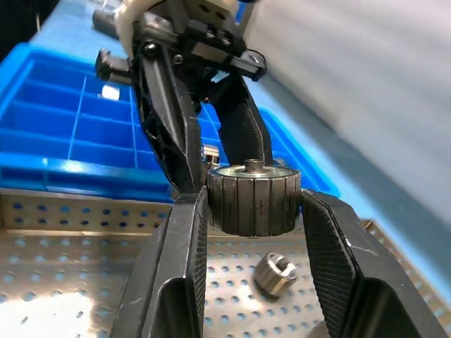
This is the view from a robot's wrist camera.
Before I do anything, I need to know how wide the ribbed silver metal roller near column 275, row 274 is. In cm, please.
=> approximately 3.3 cm
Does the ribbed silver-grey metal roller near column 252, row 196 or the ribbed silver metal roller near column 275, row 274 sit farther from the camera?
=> the ribbed silver metal roller
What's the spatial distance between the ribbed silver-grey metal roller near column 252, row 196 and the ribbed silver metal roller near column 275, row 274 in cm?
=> approximately 16.5 cm
